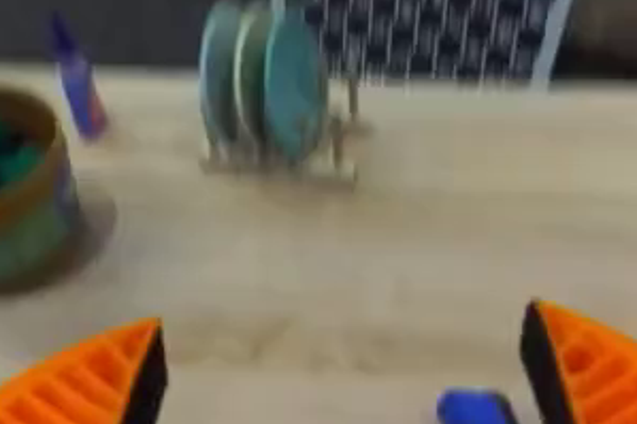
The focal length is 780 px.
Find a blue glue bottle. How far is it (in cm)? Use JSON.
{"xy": [73, 67], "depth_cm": 62.0}
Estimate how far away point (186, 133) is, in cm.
66.7
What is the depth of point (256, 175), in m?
0.63
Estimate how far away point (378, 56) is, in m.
0.66
